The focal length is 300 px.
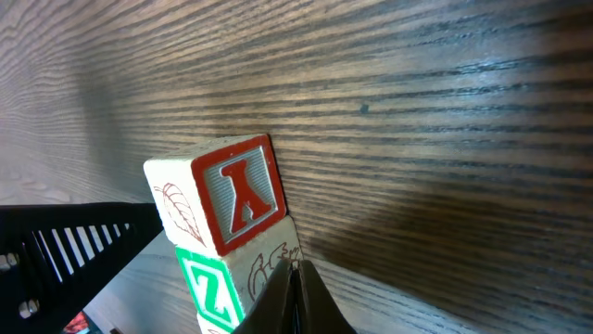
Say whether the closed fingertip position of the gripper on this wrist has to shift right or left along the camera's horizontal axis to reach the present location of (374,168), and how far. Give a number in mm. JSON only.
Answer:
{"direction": "right", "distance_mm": 22}

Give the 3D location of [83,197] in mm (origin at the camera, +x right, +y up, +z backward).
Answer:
(-192, -29, -273)

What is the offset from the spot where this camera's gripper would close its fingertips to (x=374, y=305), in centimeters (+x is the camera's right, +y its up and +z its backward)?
(2.6, -1.0, -0.1)

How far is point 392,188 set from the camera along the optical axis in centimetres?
7.8

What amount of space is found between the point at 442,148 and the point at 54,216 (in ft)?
0.52

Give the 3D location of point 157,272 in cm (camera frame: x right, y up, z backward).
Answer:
(-9.8, -7.6, -21.4)

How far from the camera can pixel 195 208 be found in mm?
84

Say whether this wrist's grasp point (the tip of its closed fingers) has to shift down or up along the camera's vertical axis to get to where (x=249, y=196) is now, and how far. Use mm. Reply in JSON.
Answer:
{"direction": "up", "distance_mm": 25}

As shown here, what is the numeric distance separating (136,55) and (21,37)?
0.568 ft

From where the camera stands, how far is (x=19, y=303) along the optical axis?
122mm

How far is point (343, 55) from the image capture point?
0.244 ft

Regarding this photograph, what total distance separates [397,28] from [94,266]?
0.16 meters

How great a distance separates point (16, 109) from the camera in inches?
12.78

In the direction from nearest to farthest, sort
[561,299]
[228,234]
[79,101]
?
1. [561,299]
2. [228,234]
3. [79,101]

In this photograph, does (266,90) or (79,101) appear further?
(79,101)

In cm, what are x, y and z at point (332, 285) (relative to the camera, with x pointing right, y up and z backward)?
(1.3, -4.2, -10.5)

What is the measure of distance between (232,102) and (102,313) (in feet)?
1.46

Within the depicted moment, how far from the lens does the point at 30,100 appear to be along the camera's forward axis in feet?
0.91

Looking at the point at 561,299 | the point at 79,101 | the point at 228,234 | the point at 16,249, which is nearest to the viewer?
the point at 561,299

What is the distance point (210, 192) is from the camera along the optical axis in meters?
0.08

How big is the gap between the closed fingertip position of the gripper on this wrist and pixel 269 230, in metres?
0.02

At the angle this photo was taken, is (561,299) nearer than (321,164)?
Yes

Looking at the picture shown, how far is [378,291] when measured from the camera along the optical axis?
93 mm

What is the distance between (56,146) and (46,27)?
12.4 cm

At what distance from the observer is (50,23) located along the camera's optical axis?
18.5 cm

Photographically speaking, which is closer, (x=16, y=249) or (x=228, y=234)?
(x=228, y=234)

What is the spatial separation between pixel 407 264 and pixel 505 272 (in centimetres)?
2.3
